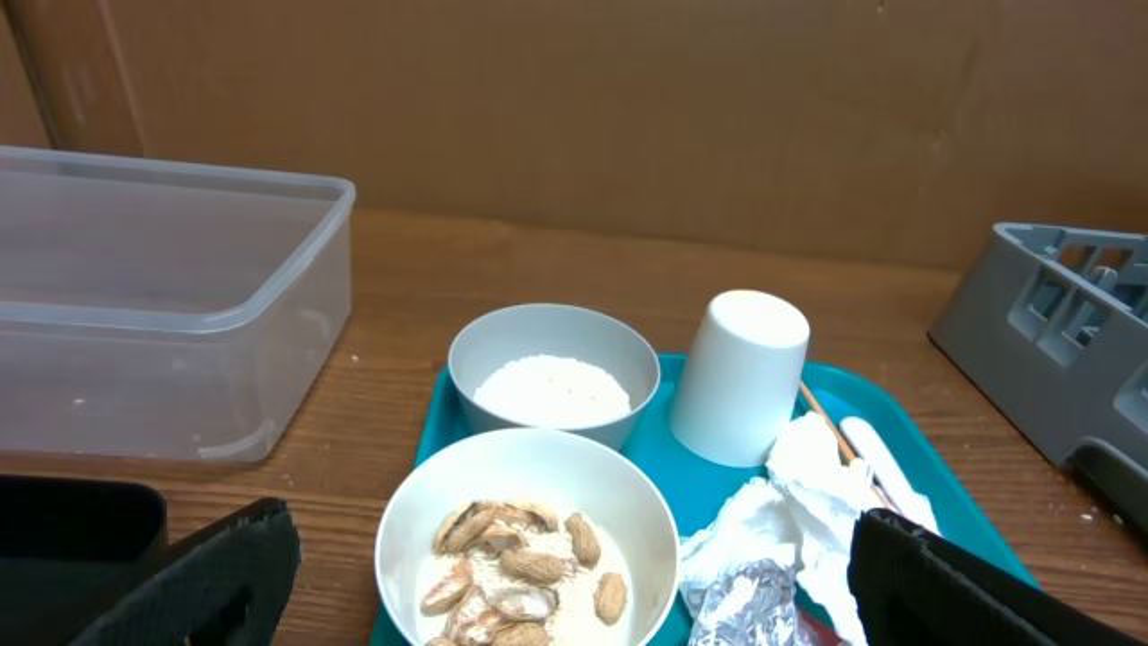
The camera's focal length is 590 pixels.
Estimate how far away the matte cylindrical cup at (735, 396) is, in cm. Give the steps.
Physical span: about 10.1 cm
Edge pixels: (714, 461), (769, 295)
Span in pixels = sqrt((769 - 714)^2 + (461 - 295)^2) = 175 px
Depth = focal length * physical span / span in pixels = 590 * 10.1 / 175 = 34.1 cm
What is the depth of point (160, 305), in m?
0.417
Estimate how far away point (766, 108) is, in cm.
54.5
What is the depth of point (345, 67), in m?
0.539
